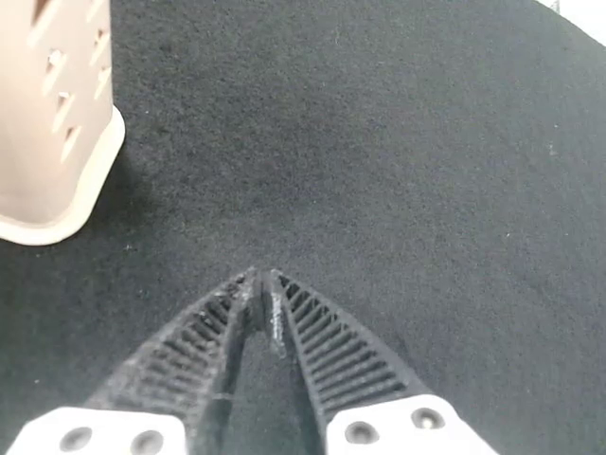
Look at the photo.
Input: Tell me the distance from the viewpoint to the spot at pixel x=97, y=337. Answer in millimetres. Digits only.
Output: 158
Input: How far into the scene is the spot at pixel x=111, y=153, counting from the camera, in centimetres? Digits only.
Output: 18.5
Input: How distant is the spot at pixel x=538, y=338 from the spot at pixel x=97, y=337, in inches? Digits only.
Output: 8.0
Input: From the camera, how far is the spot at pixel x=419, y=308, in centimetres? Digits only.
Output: 20.4
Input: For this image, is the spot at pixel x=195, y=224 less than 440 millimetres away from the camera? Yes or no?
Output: Yes
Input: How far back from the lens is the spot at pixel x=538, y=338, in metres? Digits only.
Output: 0.218
